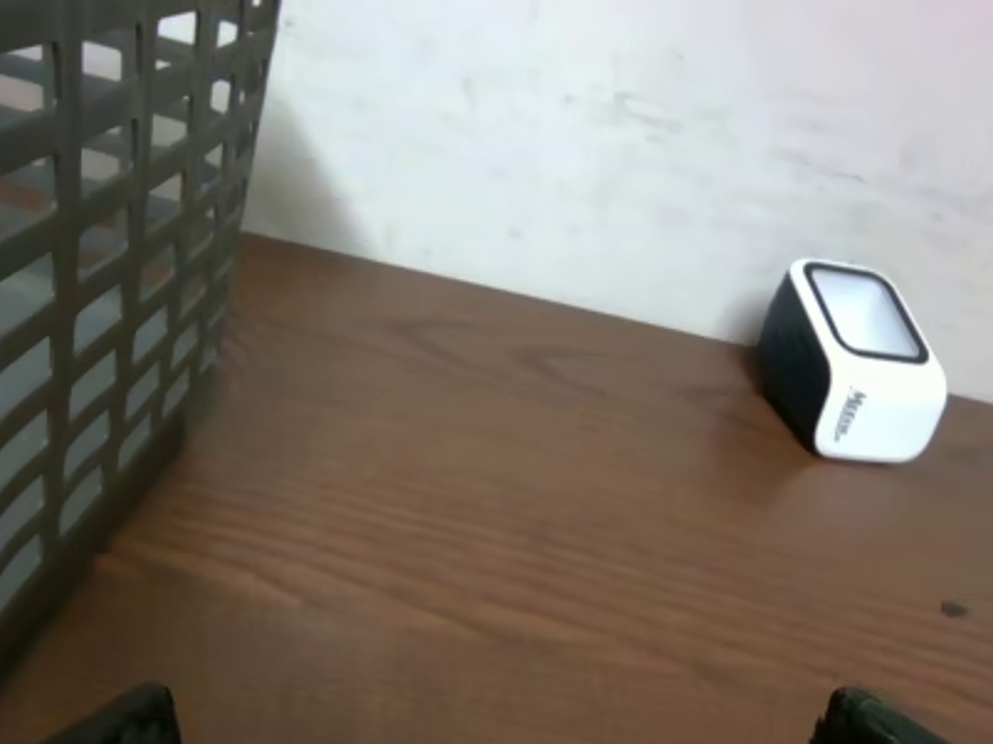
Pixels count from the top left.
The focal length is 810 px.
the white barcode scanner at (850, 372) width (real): 0.120m
